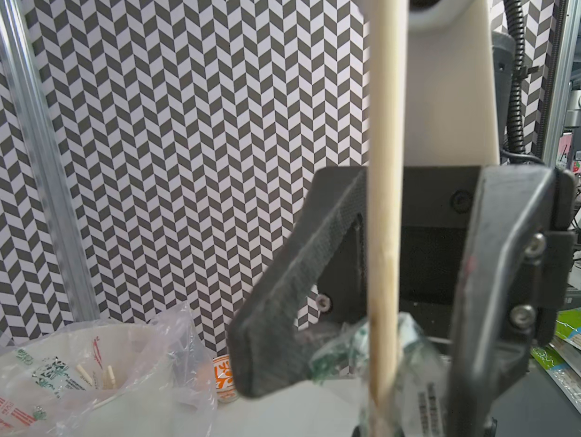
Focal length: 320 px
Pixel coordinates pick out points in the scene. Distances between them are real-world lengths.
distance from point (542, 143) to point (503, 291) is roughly 696 millimeters
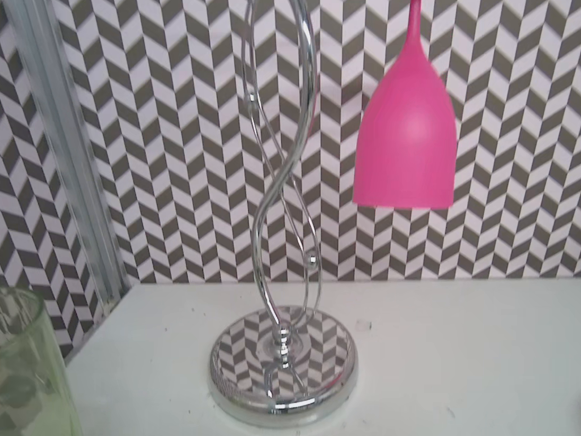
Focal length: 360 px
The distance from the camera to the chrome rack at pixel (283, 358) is 339 millimeters.
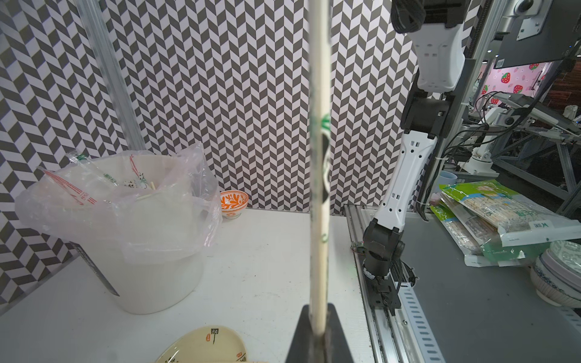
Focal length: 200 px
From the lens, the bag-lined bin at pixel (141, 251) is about 290 millimeters away.
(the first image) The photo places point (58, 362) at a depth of 454 millimeters.
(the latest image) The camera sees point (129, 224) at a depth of 280 millimeters.
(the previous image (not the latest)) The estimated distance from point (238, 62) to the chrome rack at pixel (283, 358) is 316 millimeters.
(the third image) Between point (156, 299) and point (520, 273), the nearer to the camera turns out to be point (156, 299).
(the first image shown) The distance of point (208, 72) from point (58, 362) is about 485 millimeters.
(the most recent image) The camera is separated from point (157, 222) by 308 millimeters.
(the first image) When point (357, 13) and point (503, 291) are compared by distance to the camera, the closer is point (503, 291).
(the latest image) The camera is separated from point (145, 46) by 535 millimeters.
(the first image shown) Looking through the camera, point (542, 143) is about 555 millimeters away.
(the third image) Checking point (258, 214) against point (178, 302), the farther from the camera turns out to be point (258, 214).
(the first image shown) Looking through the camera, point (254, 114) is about 659 millimeters away.
